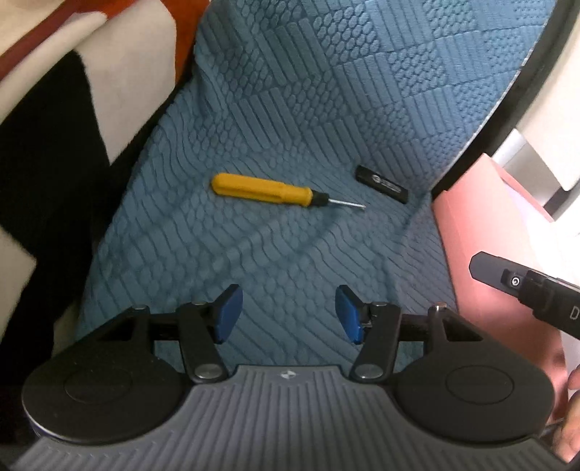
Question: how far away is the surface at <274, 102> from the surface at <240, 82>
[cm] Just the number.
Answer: 4.3

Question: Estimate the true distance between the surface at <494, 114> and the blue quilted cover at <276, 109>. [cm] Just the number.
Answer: 28.9

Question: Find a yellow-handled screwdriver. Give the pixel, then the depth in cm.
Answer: <262, 189>, 22.8 centimeters

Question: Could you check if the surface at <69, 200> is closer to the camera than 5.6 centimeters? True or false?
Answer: false

